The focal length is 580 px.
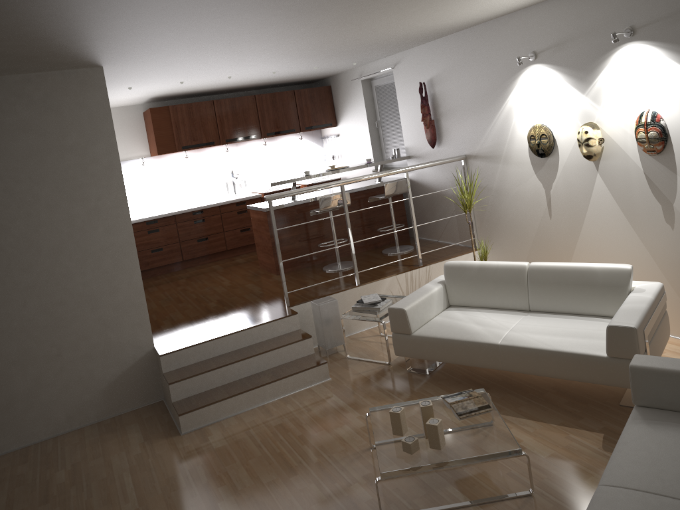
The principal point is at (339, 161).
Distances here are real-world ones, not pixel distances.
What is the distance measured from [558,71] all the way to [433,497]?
3511 mm

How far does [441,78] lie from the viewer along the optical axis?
6.48 m

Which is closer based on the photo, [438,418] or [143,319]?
[438,418]

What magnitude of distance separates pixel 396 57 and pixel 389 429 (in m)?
4.81

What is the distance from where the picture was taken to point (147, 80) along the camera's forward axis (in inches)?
233

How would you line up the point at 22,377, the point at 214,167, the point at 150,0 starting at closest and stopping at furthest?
the point at 150,0 → the point at 22,377 → the point at 214,167

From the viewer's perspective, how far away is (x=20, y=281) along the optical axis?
174 inches

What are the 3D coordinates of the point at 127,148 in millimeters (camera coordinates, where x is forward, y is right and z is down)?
(8207, -3004, -191)

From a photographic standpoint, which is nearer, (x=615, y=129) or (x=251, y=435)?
(x=251, y=435)

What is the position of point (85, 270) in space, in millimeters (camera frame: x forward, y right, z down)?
(4629, -2022, 865)

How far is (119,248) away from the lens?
474cm

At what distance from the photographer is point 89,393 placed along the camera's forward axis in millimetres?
4620

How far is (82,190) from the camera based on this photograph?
4.63 metres

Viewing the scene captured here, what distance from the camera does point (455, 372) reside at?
4.48m

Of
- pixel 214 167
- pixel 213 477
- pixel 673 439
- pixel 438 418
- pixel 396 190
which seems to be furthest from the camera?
pixel 214 167

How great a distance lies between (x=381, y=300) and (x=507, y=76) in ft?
8.01

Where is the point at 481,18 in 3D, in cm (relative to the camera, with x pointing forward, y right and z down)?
(546, 133, -134)

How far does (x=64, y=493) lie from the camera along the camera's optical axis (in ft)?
12.1

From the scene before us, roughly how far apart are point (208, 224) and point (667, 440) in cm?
638

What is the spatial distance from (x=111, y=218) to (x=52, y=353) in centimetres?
111

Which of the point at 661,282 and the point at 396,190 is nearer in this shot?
the point at 661,282

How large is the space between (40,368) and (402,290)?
10.8 feet

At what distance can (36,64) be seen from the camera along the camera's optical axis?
13.6 feet
